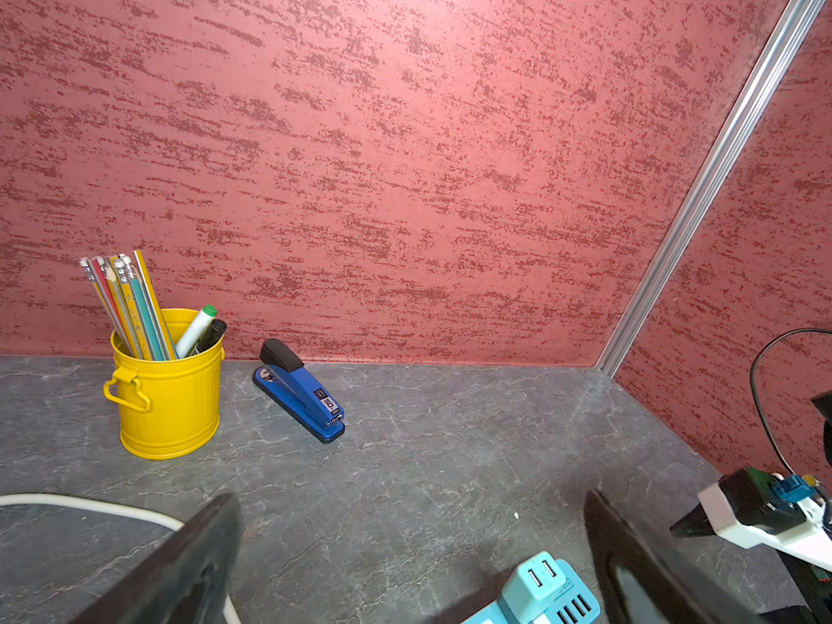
The blue stapler measures 2.3in across.
From one end to the other, the blue stapler is roughly 5.8in.
distance from the ribbed yellow metal pencil cup at (167,393) to the blue stapler at (282,378) is roughly 5.5in
